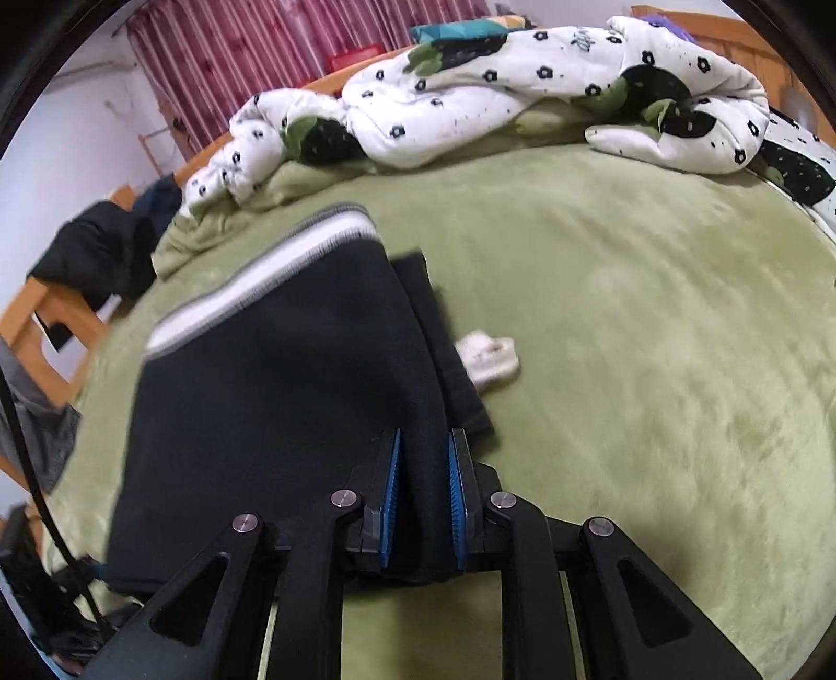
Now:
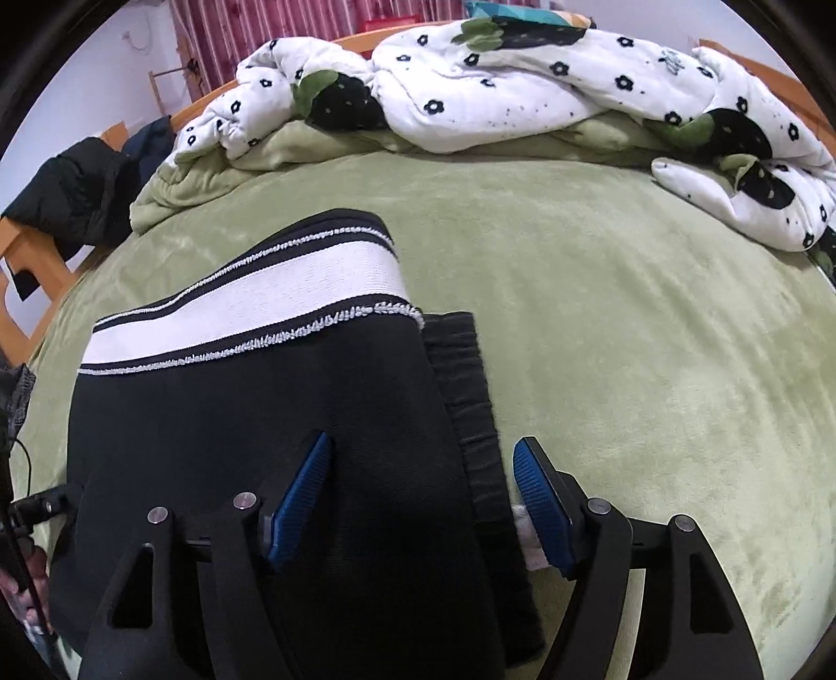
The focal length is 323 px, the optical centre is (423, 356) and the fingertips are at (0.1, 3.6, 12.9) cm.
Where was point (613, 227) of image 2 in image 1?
[546, 191]
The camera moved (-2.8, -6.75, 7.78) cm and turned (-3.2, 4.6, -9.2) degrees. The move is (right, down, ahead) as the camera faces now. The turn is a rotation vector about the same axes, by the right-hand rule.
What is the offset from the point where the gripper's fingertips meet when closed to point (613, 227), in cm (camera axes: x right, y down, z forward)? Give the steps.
Match in image 1: (546, 191)
Lens distortion: too large to triangulate
Depth by eye ≈ 24.2 cm
Right of the camera ≈ 17.5 cm
Down from the camera ≈ -11.8 cm
Offset = (right, down, depth) − fingertips = (17.5, -11.8, 24.2) − (0.1, 3.6, 12.9) = (17.4, -15.4, 11.3) cm
Is that point where the fingertips would close? no
